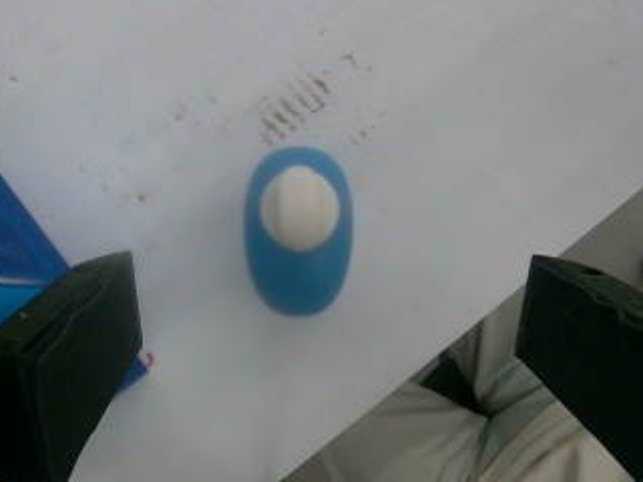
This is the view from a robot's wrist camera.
What's the range from the camera to the white cap? I need it in mm.
Answer:
174 millimetres
gripper aperture needed for the white cap? I need it in mm.
Answer:
31 millimetres
